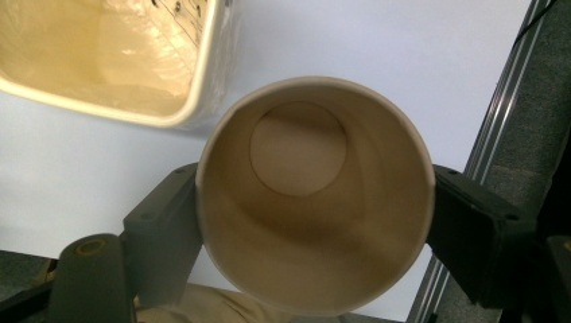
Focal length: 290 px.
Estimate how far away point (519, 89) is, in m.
1.130
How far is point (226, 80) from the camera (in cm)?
35.2
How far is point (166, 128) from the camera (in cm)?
36.6
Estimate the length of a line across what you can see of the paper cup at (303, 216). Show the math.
Actual size ≈ 6.9 cm
Edge pixels: (262, 300), (368, 89)
Size in pixels = √((368 - 262)² + (300 - 89)²) = 236 px
